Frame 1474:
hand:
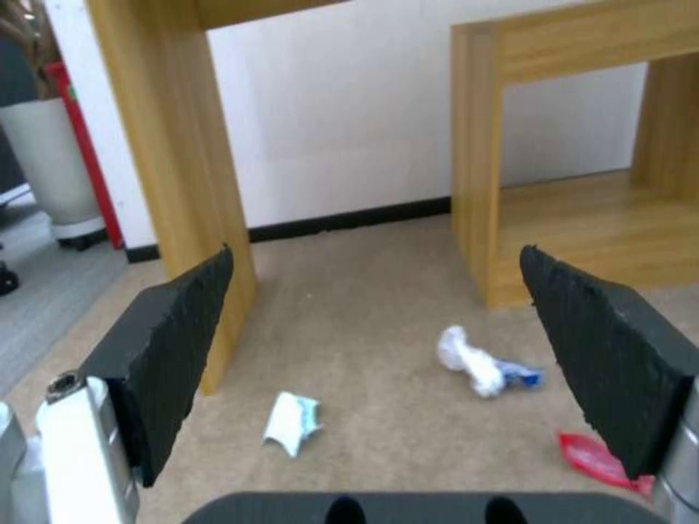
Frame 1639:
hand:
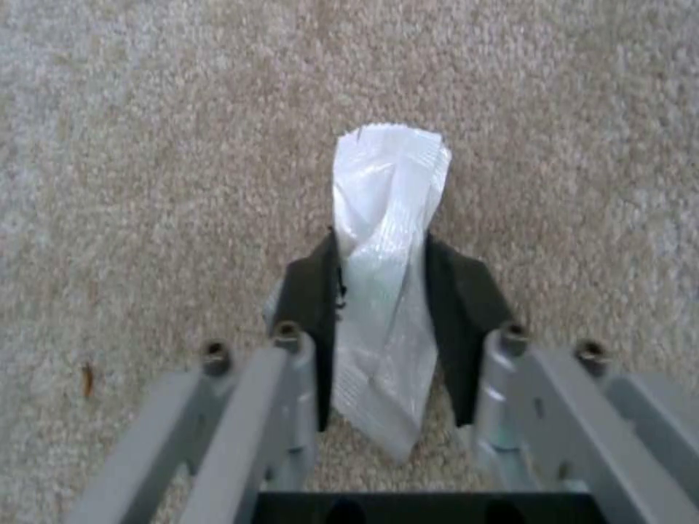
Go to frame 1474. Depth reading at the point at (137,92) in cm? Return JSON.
{"answer_cm": 58.0}

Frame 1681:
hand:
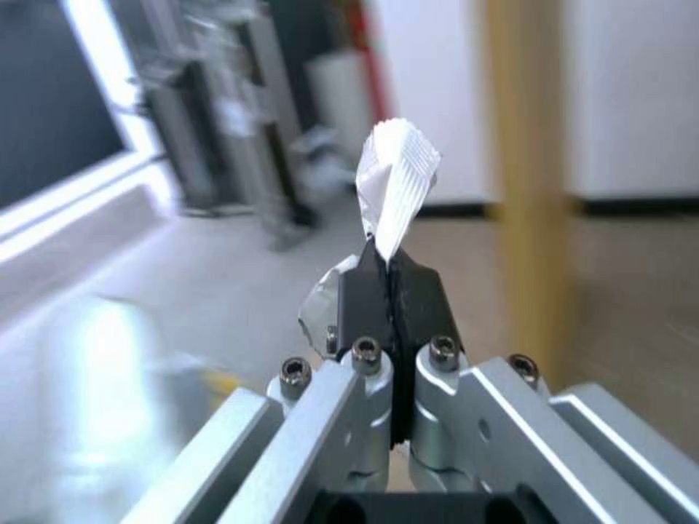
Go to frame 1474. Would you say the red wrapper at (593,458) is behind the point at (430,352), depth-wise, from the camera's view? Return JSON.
{"answer": false}

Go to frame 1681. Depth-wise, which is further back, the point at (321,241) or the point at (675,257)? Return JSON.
{"answer": "point at (321,241)"}

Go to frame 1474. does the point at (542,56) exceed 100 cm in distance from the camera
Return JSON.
{"answer": false}

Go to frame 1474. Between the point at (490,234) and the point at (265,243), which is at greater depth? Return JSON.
{"answer": "point at (265,243)"}

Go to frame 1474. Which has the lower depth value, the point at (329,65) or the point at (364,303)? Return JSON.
{"answer": "point at (364,303)"}

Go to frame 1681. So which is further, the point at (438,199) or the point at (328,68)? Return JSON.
{"answer": "point at (328,68)"}

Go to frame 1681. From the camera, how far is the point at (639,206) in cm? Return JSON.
{"answer_cm": 74.9}

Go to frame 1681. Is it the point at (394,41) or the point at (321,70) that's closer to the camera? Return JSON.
{"answer": "point at (394,41)"}

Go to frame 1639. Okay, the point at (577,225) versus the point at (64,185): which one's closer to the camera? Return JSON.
{"answer": "point at (577,225)"}

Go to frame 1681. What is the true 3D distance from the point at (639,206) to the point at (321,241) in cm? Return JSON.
{"answer_cm": 80.1}

